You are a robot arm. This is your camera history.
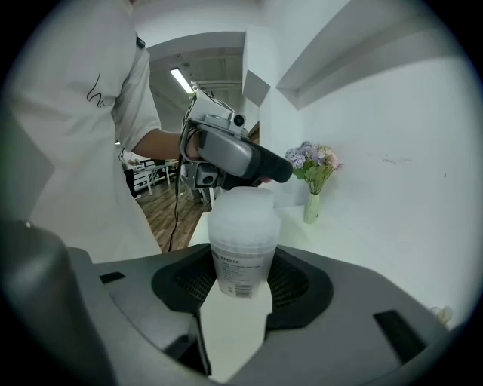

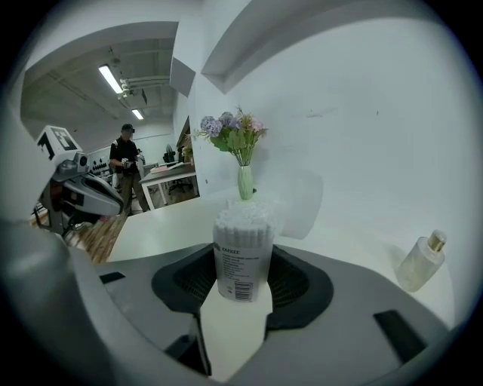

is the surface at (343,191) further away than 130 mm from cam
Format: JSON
{"answer": true}
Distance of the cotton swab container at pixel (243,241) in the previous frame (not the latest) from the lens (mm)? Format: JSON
{"answer_mm": 67}
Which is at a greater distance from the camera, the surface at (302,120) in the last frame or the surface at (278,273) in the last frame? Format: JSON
{"answer": "surface at (302,120) in the last frame"}
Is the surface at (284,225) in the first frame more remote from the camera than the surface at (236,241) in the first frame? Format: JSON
{"answer": true}
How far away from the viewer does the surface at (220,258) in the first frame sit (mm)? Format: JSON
{"answer_mm": 75}
